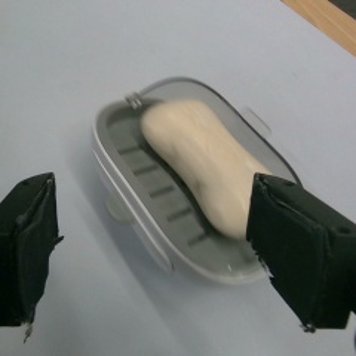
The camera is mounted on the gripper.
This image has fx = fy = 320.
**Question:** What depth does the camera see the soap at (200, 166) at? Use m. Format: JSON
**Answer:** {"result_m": 0.177}

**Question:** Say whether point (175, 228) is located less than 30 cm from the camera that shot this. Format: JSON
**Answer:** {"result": true}

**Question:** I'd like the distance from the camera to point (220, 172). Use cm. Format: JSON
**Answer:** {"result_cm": 17.4}

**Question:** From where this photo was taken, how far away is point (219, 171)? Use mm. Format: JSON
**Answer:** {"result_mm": 174}

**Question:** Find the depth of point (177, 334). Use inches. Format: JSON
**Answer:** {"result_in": 7.5}

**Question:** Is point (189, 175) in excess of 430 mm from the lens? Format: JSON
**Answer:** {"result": false}

